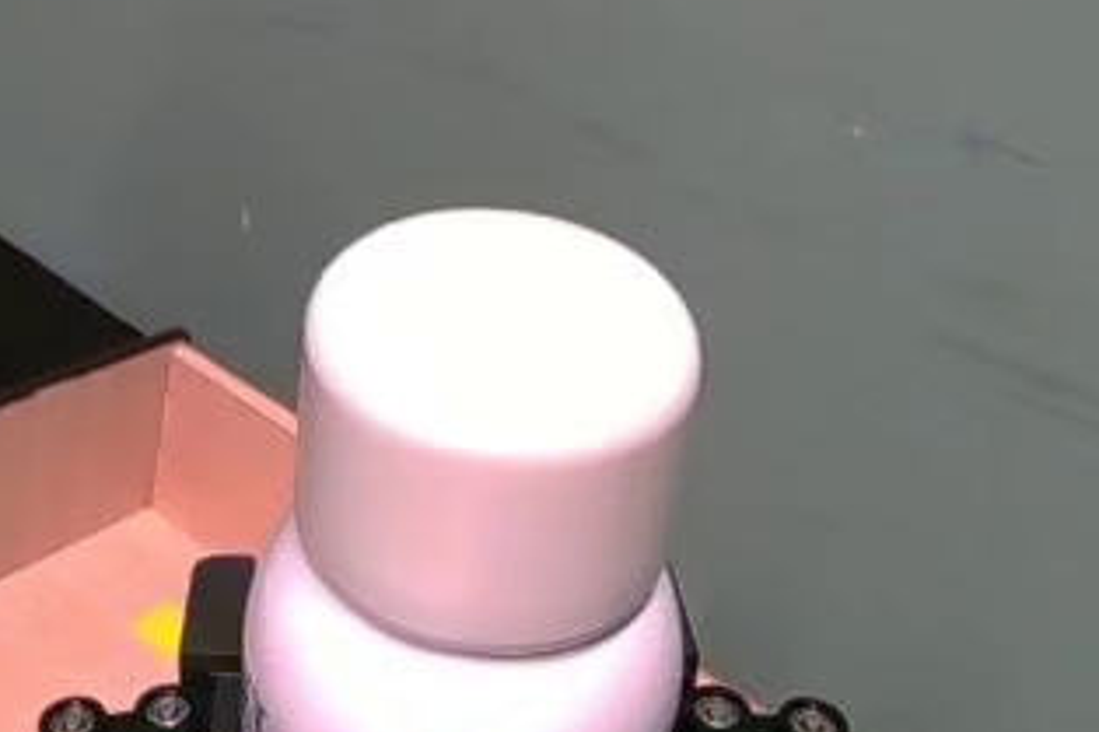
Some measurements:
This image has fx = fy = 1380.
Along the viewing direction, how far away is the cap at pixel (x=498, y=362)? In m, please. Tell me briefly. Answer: The cap at pixel (x=498, y=362) appears at a camera distance of 0.114m.
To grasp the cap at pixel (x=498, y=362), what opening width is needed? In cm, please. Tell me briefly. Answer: A grasp on the cap at pixel (x=498, y=362) requires a jaw opening of about 3.1cm.
